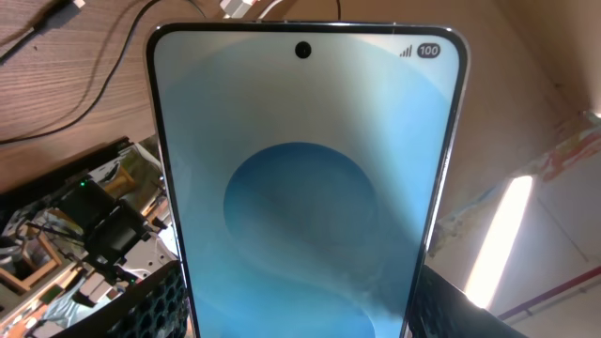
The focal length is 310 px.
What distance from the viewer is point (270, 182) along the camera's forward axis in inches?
3.16

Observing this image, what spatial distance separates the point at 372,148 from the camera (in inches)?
2.96

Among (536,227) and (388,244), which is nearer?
(388,244)

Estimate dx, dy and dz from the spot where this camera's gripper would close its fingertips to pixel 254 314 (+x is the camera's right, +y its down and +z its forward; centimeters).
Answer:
(-1.4, 1.3, 0.3)

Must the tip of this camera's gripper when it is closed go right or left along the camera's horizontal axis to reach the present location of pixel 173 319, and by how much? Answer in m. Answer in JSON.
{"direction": "left", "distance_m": 0.034}

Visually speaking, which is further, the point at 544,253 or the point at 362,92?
the point at 544,253

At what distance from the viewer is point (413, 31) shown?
64 mm

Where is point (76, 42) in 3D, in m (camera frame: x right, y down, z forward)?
(-0.200, -0.114, 0.268)

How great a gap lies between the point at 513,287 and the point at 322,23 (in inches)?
106.74

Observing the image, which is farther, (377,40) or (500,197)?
(500,197)

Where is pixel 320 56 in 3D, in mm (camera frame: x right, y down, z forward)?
(4, -25, 68)

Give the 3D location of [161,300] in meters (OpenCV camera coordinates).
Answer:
(-0.035, 0.033, 0.075)

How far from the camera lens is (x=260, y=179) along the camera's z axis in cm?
8.0

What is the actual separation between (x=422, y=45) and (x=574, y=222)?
9.003ft

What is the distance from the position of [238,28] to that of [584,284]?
109.86 inches

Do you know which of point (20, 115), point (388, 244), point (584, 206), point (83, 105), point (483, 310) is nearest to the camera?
point (483, 310)

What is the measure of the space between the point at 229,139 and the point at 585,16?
0.754 m

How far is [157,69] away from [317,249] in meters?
0.062

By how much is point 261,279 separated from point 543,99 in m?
0.939

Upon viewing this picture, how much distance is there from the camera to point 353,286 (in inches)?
3.64

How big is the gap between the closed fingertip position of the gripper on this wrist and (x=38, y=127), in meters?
0.372

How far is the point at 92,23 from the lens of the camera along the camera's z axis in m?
0.264

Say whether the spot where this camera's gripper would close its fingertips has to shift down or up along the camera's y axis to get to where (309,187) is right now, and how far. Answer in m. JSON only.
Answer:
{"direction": "up", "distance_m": 0.029}

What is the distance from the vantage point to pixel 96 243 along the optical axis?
0.453 m

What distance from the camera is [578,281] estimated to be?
1987mm

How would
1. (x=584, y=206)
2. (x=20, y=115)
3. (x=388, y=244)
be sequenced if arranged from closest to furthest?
(x=388, y=244)
(x=20, y=115)
(x=584, y=206)

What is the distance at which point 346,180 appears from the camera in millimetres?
79
